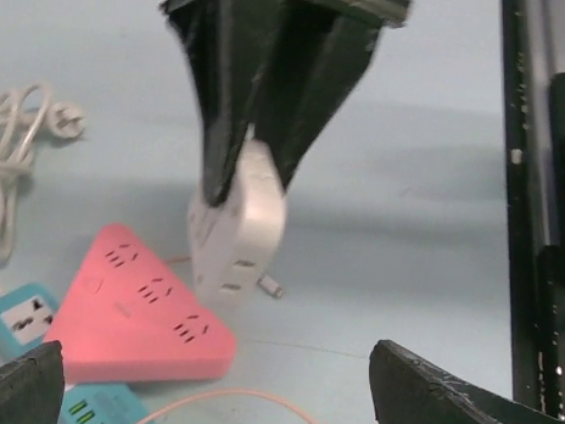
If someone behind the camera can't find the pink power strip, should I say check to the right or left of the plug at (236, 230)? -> left
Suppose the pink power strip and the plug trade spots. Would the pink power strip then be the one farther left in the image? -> no
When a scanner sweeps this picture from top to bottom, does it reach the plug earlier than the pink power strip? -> yes
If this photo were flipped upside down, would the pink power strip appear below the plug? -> no
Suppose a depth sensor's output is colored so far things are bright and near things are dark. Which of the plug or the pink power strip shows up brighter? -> the pink power strip
